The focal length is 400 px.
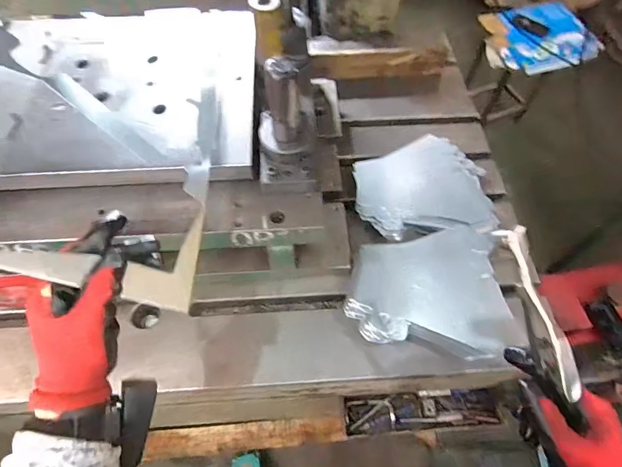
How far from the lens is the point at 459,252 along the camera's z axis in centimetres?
62.1

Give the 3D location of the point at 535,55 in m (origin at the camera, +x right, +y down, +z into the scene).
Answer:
(1.011, -0.800, 1.808)

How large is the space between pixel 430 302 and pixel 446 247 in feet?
0.32

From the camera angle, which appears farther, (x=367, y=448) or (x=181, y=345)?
(x=367, y=448)

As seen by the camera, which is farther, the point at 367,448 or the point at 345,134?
the point at 367,448

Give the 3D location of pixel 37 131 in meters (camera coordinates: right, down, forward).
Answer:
(-0.371, -0.138, 0.544)

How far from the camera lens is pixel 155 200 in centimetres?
54.6

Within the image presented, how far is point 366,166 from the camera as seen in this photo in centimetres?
75.5

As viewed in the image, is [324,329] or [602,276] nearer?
[324,329]

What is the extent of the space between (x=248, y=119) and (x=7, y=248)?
350 mm

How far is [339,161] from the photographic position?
0.77 m

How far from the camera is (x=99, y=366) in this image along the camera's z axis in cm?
31.7

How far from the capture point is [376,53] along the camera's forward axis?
2.911 ft

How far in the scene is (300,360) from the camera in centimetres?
60.4

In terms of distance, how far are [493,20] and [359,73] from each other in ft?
4.87

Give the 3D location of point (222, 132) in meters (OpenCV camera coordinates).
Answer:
(-0.120, -0.137, 0.543)

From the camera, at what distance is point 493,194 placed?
2.519ft

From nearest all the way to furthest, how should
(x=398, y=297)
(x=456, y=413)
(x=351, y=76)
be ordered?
(x=398, y=297) → (x=456, y=413) → (x=351, y=76)

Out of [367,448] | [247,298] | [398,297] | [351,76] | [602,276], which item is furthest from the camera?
[367,448]

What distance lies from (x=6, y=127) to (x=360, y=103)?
2.200 ft

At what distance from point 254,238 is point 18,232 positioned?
297 mm

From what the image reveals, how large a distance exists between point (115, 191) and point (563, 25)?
251.4 cm

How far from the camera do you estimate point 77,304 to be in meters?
0.32
